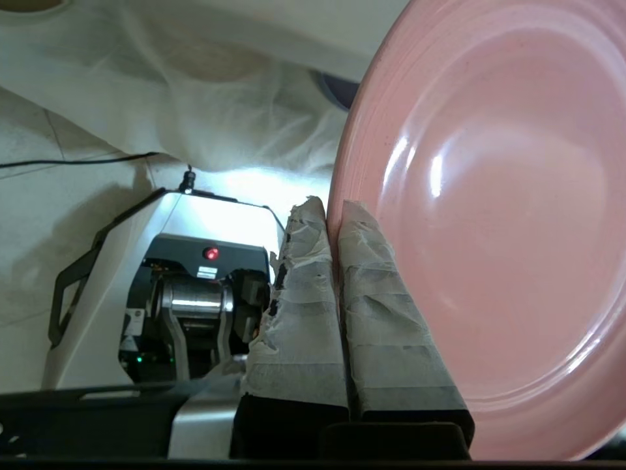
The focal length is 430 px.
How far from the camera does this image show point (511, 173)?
0.569 ft

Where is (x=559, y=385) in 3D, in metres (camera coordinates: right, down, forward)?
(0.109, 0.066, 0.190)

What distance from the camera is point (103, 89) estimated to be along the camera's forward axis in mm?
615

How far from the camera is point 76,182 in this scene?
0.987 metres

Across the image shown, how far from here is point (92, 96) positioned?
0.634m

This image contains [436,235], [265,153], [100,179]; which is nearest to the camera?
[436,235]

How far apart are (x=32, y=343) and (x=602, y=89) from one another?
1.190m

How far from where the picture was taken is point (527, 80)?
0.164 metres

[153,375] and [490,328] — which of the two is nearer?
[490,328]

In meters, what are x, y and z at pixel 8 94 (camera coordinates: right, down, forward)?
(-0.670, -0.308, 0.905)

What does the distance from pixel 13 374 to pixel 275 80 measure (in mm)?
937

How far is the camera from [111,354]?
85.8cm

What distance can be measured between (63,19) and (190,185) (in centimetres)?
40.5

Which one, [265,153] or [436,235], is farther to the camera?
[265,153]

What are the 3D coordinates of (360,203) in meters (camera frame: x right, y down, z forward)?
(0.015, -0.010, 0.138)

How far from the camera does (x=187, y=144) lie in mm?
786

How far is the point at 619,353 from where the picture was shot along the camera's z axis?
19.0 cm

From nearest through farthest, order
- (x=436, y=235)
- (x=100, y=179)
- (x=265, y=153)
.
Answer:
(x=436, y=235), (x=265, y=153), (x=100, y=179)

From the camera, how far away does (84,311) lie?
0.822 m

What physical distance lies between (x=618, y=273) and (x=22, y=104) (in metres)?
1.110

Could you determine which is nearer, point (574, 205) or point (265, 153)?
point (574, 205)

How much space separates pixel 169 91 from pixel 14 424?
0.497 meters

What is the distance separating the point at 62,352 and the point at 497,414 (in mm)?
873
